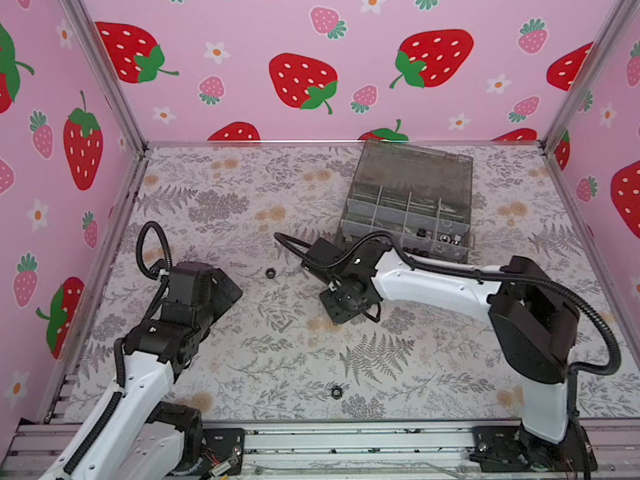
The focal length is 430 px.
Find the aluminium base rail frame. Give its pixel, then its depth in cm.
(275, 453), 76.6 cm
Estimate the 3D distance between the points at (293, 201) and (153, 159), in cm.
42.1
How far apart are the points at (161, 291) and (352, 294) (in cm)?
28.6
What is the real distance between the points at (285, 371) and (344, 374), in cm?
11.5
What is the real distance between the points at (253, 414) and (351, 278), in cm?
37.2
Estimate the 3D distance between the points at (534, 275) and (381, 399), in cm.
44.7
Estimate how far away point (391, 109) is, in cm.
118.5
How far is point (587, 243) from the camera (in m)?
1.081
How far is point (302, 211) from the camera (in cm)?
108.8
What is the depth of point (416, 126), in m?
1.230
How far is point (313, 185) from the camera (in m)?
1.142
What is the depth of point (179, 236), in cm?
104.8
